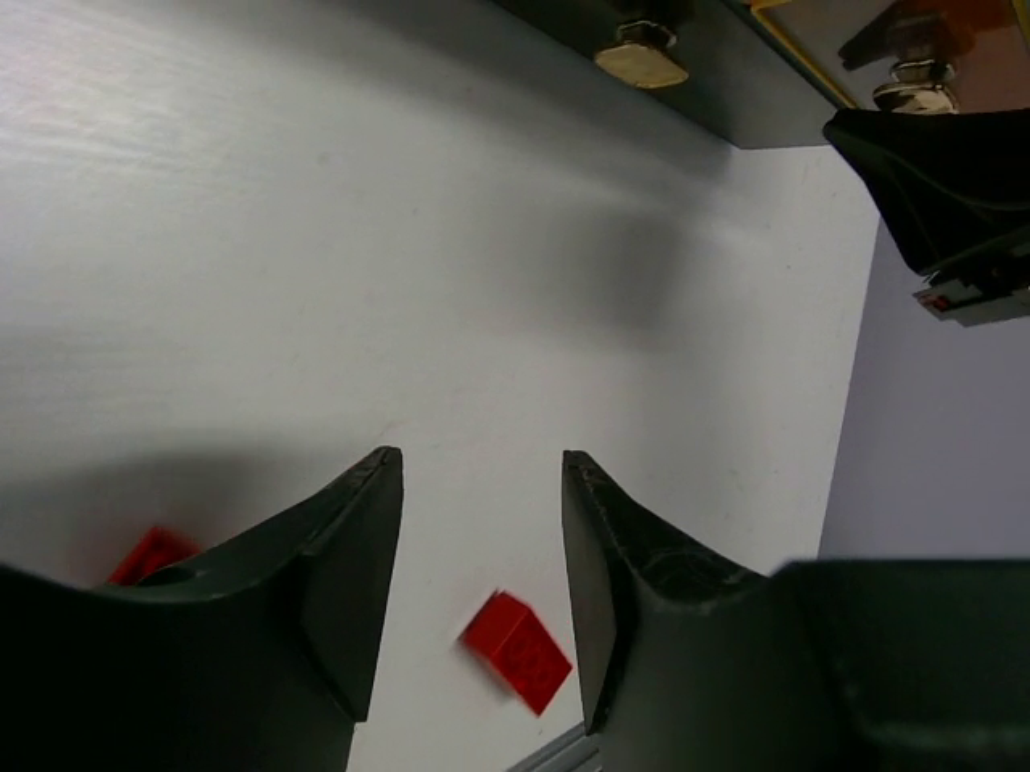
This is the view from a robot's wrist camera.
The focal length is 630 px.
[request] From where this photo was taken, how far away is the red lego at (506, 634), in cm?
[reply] 29.6
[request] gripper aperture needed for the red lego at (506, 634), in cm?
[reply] 3.1
